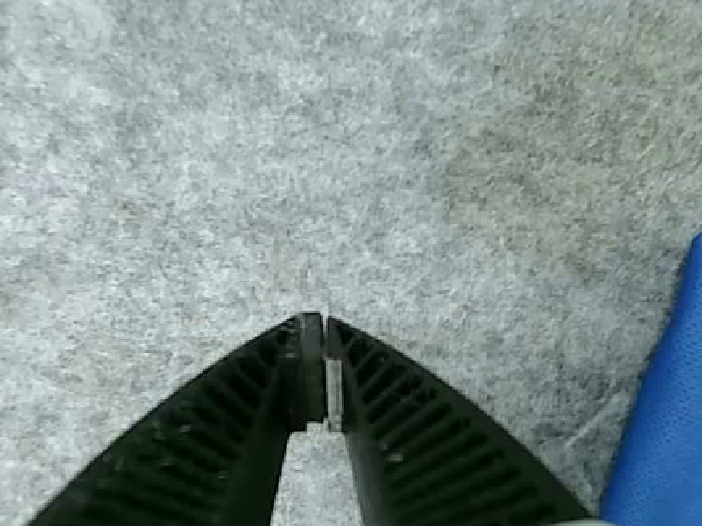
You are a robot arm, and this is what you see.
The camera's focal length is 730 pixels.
Question: Is the separation between the spot at pixel x=444, y=196 and the camera under 33 cm? (Y/N)
Answer: Y

Question: Say how far the spot at pixel x=449, y=355 is from the spot at pixel x=375, y=276.
Answer: I'd say 2.7 cm.

Question: I need to know: is the spot at pixel x=276, y=520 nearer the camera than the spot at pixel x=288, y=263 is? (Y/N)
Answer: N

Question: Taking 30 cm as the threshold, is the spot at pixel x=670, y=379 beyond it from the camera? (Y/N)
Answer: N

Question: what's the real distance the spot at pixel x=444, y=196 to the spot at pixel x=276, y=520
Answer: That's roughly 9.4 cm.

Question: which is nearer, the spot at pixel x=625, y=92 or the spot at pixel x=449, y=355
Answer: Pretty sure it's the spot at pixel x=625, y=92.

